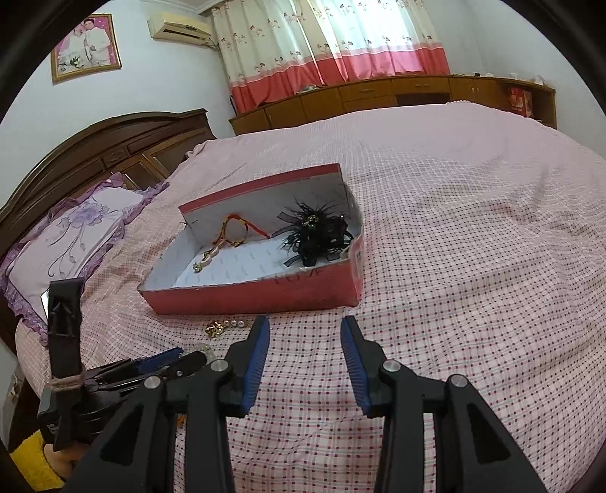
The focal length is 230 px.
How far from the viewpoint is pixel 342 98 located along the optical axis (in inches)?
67.67

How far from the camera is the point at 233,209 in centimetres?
33.4

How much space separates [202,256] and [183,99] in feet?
5.945

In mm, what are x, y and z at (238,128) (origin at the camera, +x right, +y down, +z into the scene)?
(-668, -1381, 2027)

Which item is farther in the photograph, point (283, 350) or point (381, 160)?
point (381, 160)

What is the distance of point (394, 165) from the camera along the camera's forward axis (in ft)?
1.288

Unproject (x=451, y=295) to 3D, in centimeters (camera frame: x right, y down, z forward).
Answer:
(12.3, 2.6, 16.5)

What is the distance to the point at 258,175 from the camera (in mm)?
595

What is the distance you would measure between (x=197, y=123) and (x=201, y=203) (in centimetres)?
164.2

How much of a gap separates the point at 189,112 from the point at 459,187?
1.866 meters

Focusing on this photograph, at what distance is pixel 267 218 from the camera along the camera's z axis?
0.335 metres

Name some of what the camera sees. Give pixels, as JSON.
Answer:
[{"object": "wooden headboard", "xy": [95, 144]}, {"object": "purple flowered pillow", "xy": [75, 235]}]

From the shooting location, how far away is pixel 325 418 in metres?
0.128

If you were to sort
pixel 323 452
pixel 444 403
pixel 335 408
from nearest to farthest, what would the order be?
pixel 444 403, pixel 323 452, pixel 335 408

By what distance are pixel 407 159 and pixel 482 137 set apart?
28.8 cm

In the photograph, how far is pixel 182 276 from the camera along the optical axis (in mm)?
331

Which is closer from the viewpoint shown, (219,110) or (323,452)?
(323,452)

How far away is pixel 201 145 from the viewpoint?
1.179 metres
